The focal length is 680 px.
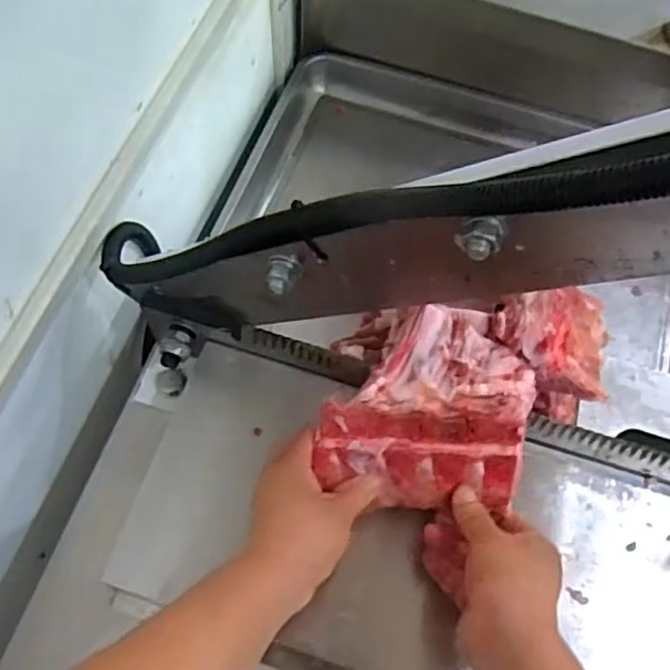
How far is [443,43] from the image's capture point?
93.5 cm

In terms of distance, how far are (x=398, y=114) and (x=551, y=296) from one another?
523 mm

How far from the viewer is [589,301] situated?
617mm

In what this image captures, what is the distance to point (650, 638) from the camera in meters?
0.51

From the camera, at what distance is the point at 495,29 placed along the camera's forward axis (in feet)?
2.96

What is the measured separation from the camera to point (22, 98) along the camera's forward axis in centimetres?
45.1

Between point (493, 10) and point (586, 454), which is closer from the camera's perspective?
point (586, 454)

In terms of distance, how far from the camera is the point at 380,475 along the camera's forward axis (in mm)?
484

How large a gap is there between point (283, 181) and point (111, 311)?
0.33 meters

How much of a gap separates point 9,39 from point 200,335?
0.839 feet

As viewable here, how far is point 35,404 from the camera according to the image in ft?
1.95

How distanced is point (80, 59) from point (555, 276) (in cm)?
37.2

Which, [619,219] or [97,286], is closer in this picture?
[619,219]

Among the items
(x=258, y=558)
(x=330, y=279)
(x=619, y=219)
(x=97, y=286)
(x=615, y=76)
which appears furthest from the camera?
(x=615, y=76)

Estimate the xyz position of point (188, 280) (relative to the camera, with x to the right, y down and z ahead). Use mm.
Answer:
(-118, -44, 549)

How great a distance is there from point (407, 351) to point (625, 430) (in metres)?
0.24

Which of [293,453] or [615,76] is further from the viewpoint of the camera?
[615,76]

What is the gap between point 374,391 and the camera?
0.51 meters

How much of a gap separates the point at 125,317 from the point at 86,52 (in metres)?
0.29

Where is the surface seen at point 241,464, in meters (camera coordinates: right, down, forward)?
(-0.074, 0.102, 0.539)

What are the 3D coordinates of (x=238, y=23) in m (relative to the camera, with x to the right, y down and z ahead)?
(-0.107, -0.344, 0.756)

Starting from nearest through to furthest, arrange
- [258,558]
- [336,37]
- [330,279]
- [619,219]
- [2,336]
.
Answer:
[619,219]
[258,558]
[330,279]
[2,336]
[336,37]

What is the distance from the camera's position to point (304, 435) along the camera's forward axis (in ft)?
1.59
